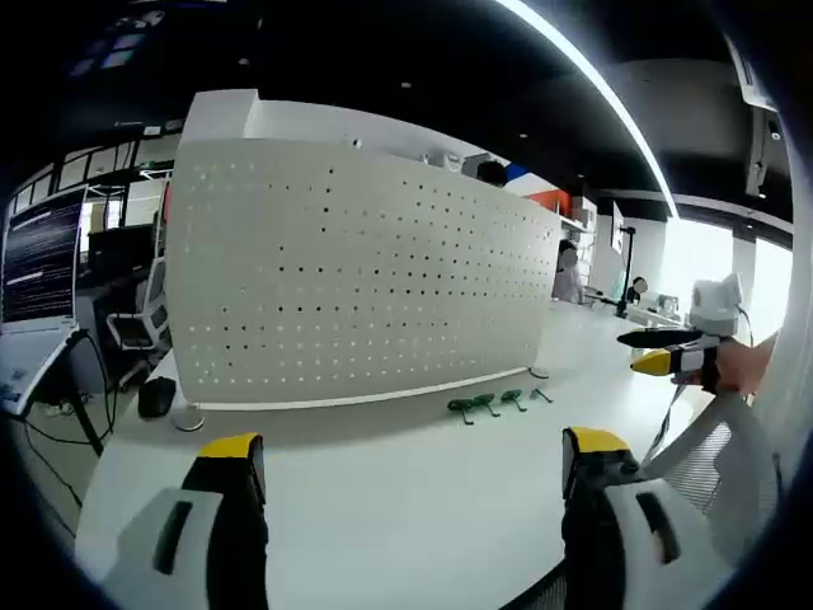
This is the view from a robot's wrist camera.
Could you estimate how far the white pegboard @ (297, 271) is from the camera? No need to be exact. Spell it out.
Twelve inches.

